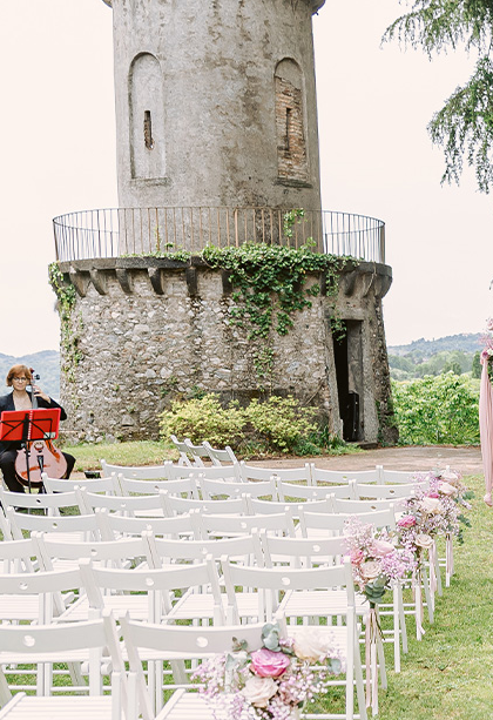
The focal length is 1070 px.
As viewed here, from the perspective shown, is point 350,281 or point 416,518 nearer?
point 416,518

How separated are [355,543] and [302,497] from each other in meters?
3.43

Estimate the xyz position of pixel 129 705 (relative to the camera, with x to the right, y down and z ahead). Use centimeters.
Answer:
(-36, 106, 327)

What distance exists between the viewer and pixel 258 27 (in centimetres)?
2362

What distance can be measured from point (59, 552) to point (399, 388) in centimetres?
2302

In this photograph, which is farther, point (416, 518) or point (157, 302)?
point (157, 302)

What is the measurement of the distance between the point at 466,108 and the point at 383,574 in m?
11.1

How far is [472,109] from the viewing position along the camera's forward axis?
14313mm

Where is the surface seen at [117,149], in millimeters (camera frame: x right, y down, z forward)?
(-2880, -4694, 24194)

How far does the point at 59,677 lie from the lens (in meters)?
5.99

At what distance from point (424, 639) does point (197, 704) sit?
2.74 meters

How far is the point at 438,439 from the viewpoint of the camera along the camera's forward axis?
23644 millimetres

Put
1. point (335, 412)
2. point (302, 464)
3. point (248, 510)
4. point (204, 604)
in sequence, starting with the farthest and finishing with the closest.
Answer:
point (335, 412)
point (302, 464)
point (248, 510)
point (204, 604)

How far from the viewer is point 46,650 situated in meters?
3.35

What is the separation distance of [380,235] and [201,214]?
4187mm

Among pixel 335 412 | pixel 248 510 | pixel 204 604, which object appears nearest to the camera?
pixel 204 604

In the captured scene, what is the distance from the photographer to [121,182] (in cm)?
2403

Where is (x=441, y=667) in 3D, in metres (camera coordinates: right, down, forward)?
(1.02, 1.61, 5.57)

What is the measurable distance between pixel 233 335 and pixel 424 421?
17.7 ft

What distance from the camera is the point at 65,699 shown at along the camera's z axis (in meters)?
3.75

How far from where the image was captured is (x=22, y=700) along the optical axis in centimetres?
371

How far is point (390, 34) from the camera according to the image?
48.1 ft

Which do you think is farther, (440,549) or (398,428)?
(398,428)
